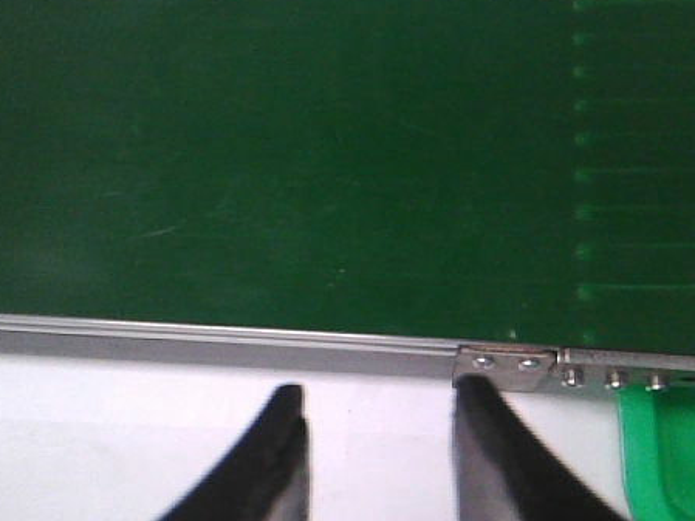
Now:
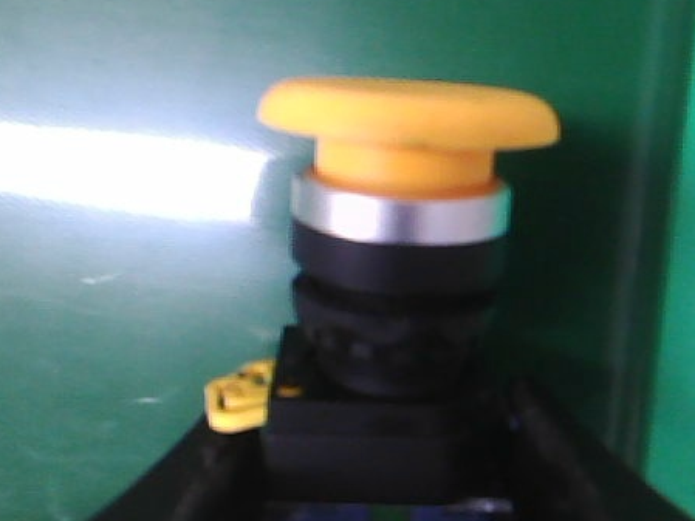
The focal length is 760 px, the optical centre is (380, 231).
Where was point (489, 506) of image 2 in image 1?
on the gripper
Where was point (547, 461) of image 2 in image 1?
on the gripper
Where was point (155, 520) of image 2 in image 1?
on the gripper
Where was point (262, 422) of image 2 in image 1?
moved
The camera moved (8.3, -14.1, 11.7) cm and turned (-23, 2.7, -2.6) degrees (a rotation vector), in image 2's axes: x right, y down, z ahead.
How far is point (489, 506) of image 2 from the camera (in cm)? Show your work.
Same point in image 1: it moves with the camera, so can't triangulate
Depth ≈ 8.7 cm
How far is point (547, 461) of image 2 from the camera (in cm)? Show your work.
Same point in image 1: it moves with the camera, so can't triangulate
Depth ≈ 8.4 cm
